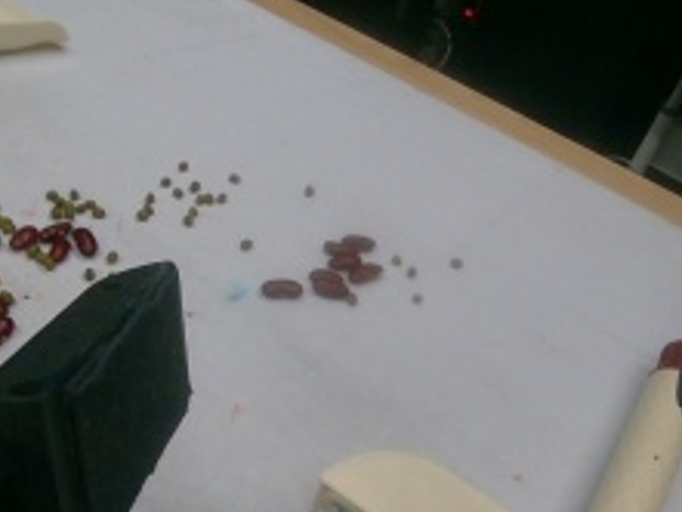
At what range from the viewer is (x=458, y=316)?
0.299 metres

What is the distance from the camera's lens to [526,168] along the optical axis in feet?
1.424

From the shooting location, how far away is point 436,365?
27.0cm

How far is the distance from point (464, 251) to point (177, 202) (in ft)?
0.470

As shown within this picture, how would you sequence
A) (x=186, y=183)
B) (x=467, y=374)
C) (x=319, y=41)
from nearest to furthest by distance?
(x=467, y=374), (x=186, y=183), (x=319, y=41)

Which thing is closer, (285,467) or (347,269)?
(285,467)

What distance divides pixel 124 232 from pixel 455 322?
5.84 inches

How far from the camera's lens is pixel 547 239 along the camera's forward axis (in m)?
0.370

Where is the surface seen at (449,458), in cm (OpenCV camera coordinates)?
(3.9, 7.2, 23.5)

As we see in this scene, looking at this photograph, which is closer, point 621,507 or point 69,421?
point 69,421

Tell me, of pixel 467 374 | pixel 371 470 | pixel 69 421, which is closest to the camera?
pixel 69 421

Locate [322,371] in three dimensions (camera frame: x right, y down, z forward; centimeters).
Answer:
(-0.7, 4.4, 25.5)

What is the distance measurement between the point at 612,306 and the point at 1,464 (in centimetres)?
31.7

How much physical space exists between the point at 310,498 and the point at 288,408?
36mm

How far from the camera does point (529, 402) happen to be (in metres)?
0.265

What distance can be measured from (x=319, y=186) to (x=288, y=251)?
62 millimetres

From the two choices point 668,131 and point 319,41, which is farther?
point 668,131

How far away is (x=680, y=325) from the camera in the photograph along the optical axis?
0.333 metres

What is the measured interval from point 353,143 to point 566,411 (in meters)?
0.211

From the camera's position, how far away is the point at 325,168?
376 mm

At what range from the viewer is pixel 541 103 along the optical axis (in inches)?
73.83

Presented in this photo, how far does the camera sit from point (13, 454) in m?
0.065

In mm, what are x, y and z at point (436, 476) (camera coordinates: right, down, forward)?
(32, 72, 216)
